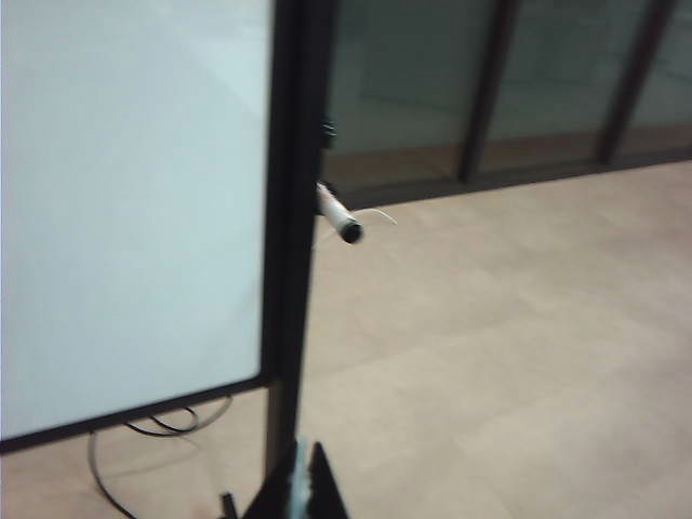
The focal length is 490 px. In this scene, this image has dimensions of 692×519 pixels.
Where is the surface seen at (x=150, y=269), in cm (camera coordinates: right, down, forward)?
(-14.0, 0.8, 34.3)

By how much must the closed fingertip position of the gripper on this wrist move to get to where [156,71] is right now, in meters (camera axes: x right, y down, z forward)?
(-0.103, -0.143, 0.187)

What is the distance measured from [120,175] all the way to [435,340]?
1394 millimetres

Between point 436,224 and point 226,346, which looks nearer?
point 226,346

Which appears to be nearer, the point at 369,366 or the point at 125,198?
the point at 125,198

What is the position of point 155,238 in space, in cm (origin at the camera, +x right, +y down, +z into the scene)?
(-13.3, -1.3, 33.3)

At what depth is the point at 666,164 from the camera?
351.6 centimetres

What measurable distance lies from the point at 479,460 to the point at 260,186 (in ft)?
3.572

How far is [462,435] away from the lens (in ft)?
4.166

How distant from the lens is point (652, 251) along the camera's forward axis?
2.357 meters

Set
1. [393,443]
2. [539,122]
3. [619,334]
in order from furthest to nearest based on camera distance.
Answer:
[539,122]
[619,334]
[393,443]

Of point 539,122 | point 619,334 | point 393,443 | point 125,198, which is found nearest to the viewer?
point 125,198

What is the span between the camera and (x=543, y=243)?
2.289 meters

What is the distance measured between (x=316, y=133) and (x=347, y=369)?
1182mm

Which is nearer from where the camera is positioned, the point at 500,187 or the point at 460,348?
the point at 460,348

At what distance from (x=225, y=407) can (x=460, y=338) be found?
0.772 meters

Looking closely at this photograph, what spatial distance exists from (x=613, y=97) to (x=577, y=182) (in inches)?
21.11

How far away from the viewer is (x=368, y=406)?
1.320 metres

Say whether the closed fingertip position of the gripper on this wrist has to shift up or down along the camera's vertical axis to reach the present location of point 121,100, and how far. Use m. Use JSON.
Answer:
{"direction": "up", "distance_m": 0.127}

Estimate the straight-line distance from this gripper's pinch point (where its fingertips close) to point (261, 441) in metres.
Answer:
1.183

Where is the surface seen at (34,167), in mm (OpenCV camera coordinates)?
(-179, -51, 278)

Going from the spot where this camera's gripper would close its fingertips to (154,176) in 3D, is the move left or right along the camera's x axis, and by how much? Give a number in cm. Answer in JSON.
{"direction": "left", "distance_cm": 11.6}

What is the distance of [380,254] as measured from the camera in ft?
6.640

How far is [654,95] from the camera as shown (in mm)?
2863

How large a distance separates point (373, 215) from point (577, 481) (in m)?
1.381

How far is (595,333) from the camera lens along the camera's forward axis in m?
1.721

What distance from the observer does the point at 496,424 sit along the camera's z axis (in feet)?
4.316
